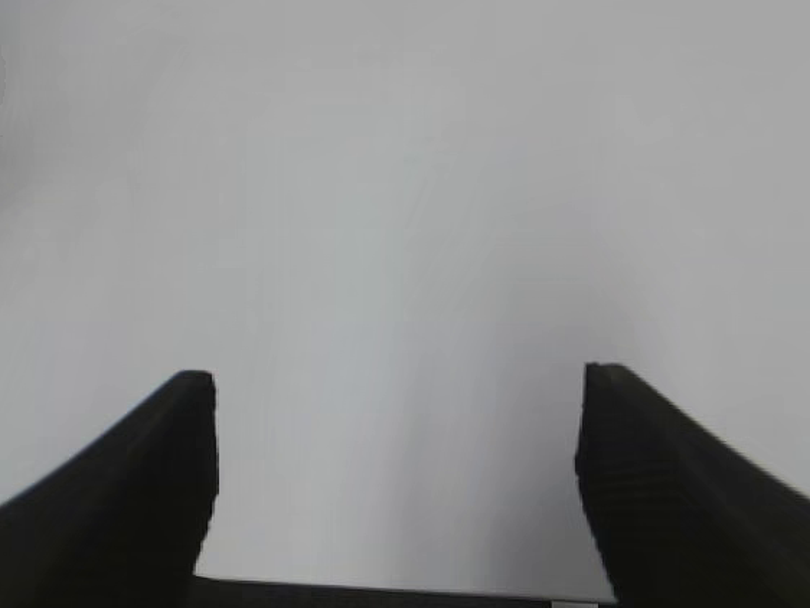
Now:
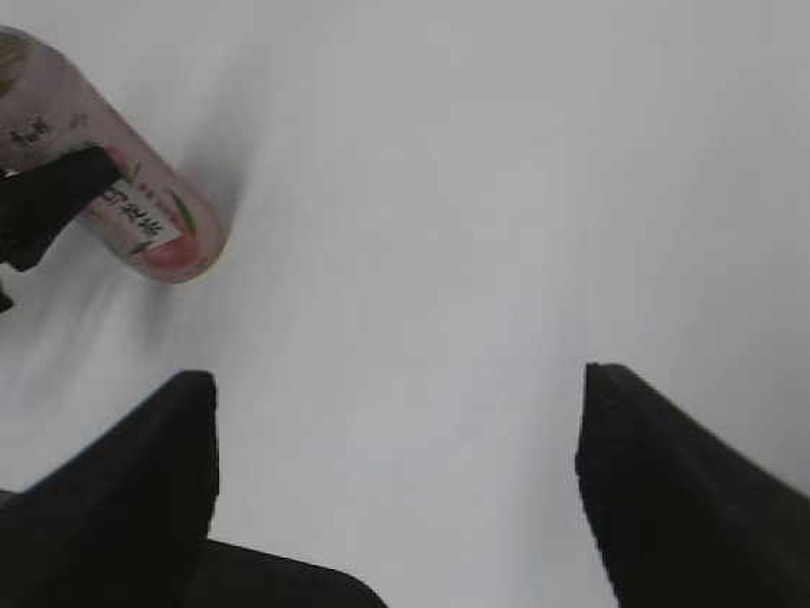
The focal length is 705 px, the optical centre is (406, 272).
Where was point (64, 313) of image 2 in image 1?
out of view
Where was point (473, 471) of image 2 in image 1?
[242, 396]
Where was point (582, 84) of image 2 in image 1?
[349, 36]
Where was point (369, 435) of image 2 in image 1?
[132, 372]
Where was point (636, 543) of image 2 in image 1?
on the gripper
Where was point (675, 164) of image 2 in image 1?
[431, 110]
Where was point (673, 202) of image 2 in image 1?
[430, 143]
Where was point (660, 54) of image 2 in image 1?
[418, 13]
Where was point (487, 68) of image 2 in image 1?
[257, 16]
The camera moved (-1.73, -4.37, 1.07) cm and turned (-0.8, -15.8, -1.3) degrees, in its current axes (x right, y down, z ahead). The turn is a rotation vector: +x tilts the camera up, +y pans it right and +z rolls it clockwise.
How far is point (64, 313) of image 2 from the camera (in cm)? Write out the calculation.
In image 1: out of view, so can't triangulate
Estimated depth ≈ 46.9 cm
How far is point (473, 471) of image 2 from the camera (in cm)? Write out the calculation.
In image 1: (242, 396)
Lens distortion: small
With the camera's turn undone = (242, 396) rotated by (0.8, 15.8, 1.3) degrees = (437, 381)
Parallax in y = 381 - 471 = -90 px
Pixels from centre = 381 - 272 = 109 px
Depth = (focal length * move down - pixels from centre * move ahead) / parallax = (705 * (-4.37) - 109 * 1.07) / (-90) = (-3080.85 - 116.63) / (-90) = -3197.48 / (-90) = 35.5 cm
